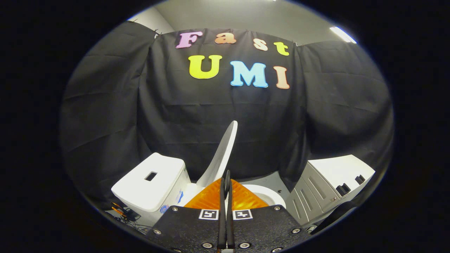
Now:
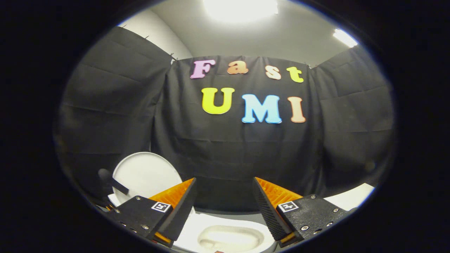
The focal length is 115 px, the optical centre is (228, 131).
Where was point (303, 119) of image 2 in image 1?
[287, 86]
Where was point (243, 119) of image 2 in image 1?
[231, 82]
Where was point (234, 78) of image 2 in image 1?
[221, 47]
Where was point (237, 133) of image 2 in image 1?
[226, 96]
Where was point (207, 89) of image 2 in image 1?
[194, 56]
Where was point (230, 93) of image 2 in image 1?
[218, 59]
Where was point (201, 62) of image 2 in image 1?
[188, 33]
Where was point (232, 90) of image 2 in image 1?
[220, 57]
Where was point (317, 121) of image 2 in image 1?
[301, 90]
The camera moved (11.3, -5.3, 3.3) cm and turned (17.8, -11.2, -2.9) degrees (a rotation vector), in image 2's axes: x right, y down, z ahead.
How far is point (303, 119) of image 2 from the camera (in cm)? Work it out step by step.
Same point in image 1: (287, 86)
Lens distortion: too large to triangulate
Depth by eye ≈ 98.3 cm
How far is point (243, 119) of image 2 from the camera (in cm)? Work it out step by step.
Same point in image 1: (231, 82)
Lens distortion: too large to triangulate
Depth by eye ≈ 104.0 cm
